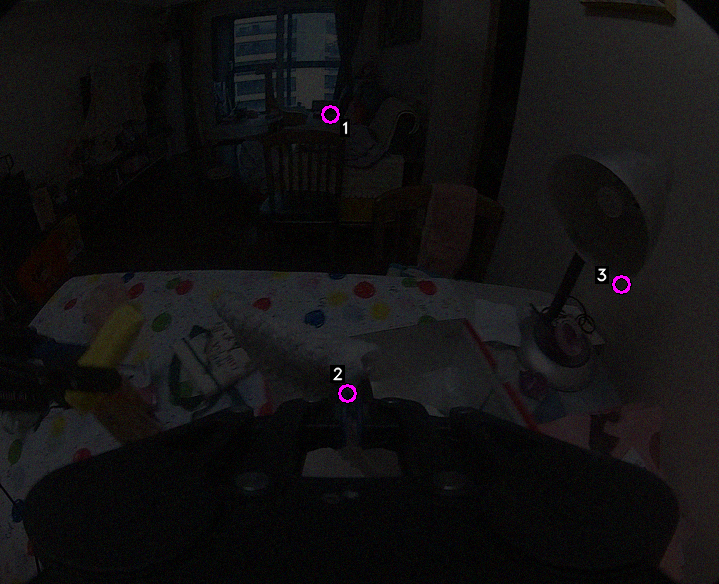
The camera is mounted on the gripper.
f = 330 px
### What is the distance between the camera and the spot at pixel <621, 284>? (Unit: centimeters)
Around 51.3 centimeters.

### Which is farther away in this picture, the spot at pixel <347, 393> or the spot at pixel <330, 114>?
The spot at pixel <330, 114>.

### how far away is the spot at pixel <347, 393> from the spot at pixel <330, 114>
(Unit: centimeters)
Around 425.0 centimeters.

